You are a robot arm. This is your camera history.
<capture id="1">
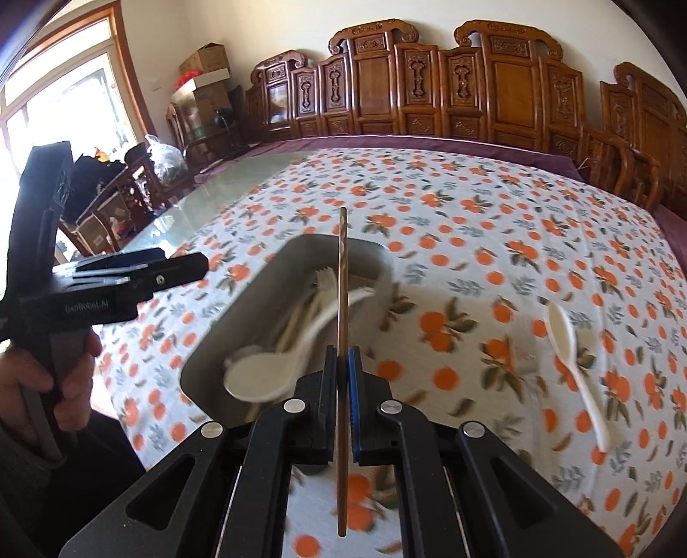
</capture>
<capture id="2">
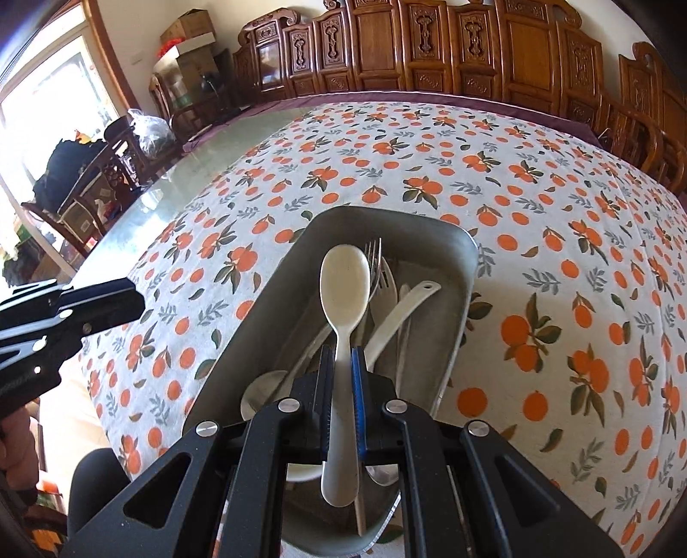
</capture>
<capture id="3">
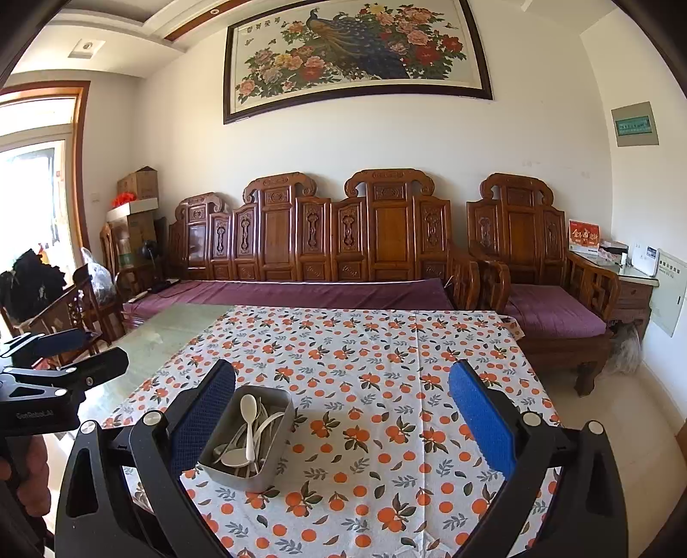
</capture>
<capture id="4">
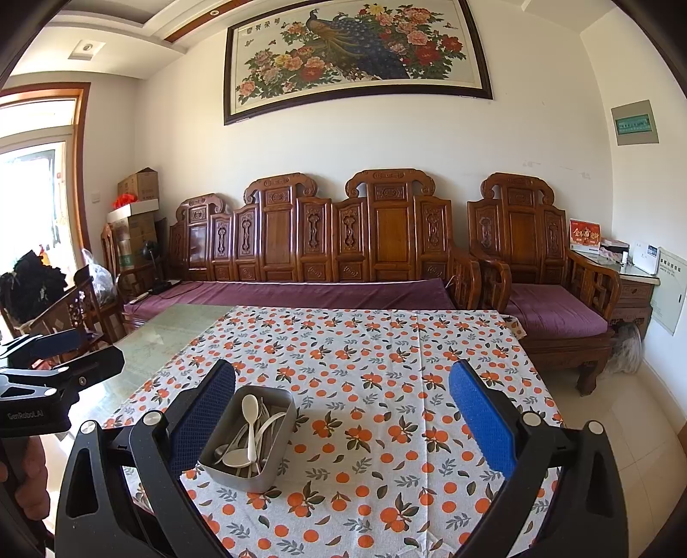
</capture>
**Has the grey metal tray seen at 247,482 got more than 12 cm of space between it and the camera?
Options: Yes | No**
Yes

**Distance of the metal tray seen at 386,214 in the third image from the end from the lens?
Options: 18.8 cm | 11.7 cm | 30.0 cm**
18.8 cm

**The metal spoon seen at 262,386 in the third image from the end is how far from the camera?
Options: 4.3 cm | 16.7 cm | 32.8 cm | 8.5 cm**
16.7 cm

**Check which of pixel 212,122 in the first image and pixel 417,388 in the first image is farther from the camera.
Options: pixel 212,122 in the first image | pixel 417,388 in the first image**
pixel 212,122 in the first image

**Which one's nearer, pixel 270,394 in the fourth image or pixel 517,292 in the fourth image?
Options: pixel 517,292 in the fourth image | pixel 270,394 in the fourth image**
pixel 270,394 in the fourth image

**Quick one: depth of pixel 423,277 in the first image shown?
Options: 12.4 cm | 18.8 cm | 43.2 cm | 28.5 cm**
28.5 cm

